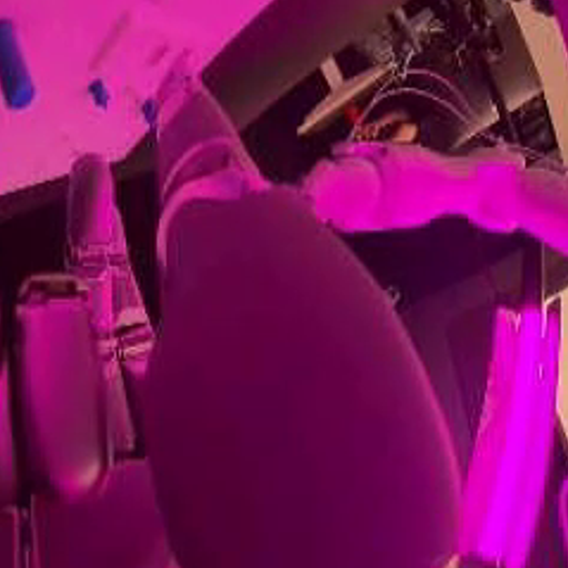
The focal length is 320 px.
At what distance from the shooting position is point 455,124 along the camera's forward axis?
1.322 metres

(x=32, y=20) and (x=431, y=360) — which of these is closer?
(x=32, y=20)

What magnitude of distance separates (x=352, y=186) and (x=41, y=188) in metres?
0.396

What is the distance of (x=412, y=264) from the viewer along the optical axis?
108.48 inches

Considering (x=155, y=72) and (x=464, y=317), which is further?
(x=464, y=317)

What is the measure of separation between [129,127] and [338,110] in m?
1.554

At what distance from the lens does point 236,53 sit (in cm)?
35.6

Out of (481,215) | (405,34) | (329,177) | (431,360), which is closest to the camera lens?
(329,177)

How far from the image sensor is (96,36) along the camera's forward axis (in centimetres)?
16.5

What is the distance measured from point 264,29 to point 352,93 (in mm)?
1376

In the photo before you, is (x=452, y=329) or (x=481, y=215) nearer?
(x=481, y=215)

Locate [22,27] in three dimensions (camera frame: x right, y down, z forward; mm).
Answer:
(-136, -117, 112)

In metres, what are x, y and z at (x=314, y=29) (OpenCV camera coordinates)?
(0.065, -0.316, 0.450)

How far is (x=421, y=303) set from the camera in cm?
275.3

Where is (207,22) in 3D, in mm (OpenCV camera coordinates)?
(-58, -188, 244)

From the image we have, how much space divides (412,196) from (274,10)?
27.7 centimetres

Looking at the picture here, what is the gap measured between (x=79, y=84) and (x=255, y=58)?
28.1cm

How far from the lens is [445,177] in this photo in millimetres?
485

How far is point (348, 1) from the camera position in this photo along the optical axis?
413 mm

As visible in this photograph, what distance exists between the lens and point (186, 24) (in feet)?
0.740

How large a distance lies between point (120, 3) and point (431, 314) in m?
2.912

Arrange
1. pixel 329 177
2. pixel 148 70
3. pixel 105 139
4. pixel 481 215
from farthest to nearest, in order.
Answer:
pixel 481 215 → pixel 329 177 → pixel 105 139 → pixel 148 70

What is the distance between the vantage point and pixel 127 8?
16.4cm
